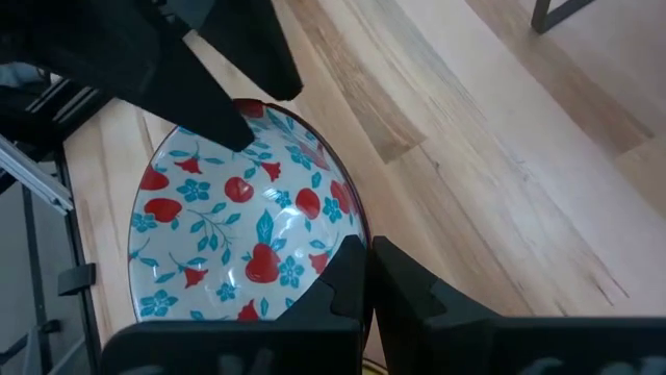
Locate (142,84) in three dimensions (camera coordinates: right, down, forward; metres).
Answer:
(-0.061, -0.033, 0.106)

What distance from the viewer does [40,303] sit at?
167.4 cm

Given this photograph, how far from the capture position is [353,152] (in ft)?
0.98

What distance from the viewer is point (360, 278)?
0.248ft

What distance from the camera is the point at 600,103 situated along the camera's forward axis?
23.6 cm

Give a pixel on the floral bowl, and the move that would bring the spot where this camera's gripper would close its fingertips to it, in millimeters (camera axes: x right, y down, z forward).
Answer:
(234,234), offset (-60, 4, 62)

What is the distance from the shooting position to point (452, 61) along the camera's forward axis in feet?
0.93

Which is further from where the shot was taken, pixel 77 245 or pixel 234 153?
pixel 77 245

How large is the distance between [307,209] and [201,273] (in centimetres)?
6.4

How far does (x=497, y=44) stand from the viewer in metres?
0.27

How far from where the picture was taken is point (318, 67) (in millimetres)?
333

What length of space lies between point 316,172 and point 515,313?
0.18m

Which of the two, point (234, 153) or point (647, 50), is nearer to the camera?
point (234, 153)

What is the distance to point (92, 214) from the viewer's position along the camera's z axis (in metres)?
0.41

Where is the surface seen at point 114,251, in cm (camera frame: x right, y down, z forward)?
(-25.2, 7.2, 38.7)

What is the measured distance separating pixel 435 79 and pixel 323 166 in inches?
7.68

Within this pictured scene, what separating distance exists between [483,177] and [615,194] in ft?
0.27

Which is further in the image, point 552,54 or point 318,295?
point 552,54
